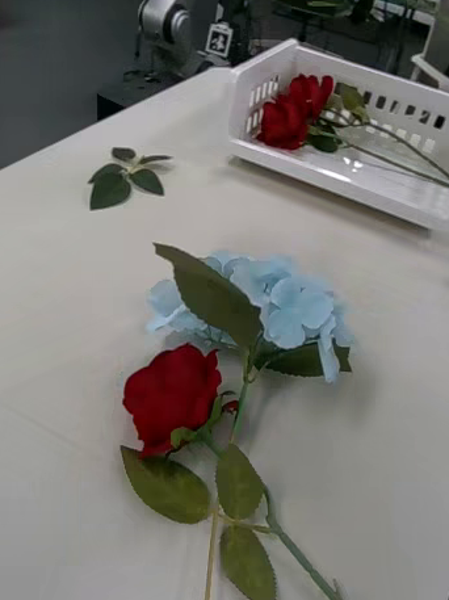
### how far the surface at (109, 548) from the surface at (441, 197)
It comes to 67.6 cm.

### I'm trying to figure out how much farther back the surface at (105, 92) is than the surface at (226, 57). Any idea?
My estimate is 40.4 cm.

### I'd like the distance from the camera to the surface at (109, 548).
Depth: 33.3 cm.

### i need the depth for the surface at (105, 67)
315.8 cm from the camera.

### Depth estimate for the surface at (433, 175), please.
About 81.6 cm.

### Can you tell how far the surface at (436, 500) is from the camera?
Depth: 39.7 cm.

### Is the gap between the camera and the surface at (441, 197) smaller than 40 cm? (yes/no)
no

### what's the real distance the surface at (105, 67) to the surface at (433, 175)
My estimate is 284.2 cm.

